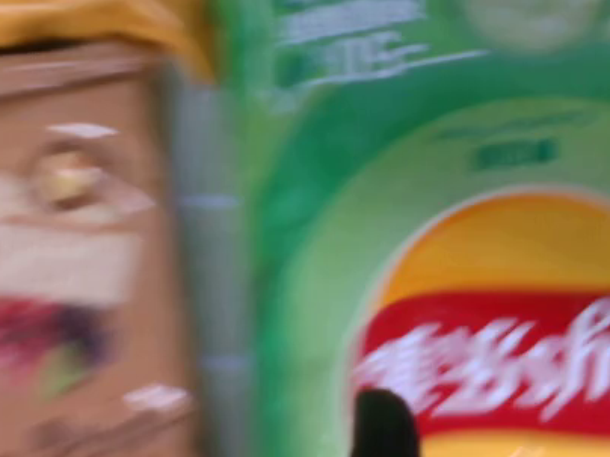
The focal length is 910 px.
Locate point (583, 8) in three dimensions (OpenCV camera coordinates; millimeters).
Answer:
(56, -44, 187)

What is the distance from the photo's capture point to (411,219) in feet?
0.599

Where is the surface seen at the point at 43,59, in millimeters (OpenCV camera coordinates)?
(-66, -43, 230)

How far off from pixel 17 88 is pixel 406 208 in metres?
0.108

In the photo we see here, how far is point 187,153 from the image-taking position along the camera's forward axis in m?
0.241

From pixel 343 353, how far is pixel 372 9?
7.3cm

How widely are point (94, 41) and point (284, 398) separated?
0.356 ft

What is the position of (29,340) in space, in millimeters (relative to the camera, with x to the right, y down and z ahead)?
(-65, 26, 214)

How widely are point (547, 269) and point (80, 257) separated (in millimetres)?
108

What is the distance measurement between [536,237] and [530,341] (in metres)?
0.020

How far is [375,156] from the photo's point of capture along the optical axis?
0.187 meters

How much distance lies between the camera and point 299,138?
7.59 inches

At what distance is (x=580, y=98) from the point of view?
183 millimetres

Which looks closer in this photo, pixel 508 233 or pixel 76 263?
pixel 508 233

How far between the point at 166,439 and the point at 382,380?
0.060 m

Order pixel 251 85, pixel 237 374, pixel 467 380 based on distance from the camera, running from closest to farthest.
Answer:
pixel 467 380
pixel 251 85
pixel 237 374

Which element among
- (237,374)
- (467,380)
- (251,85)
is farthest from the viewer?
(237,374)

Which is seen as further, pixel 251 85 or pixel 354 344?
pixel 251 85

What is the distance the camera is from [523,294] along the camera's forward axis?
178 mm

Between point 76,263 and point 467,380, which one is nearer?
point 467,380

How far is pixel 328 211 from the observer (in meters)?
0.187

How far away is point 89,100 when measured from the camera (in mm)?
228

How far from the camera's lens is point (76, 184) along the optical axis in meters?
0.223
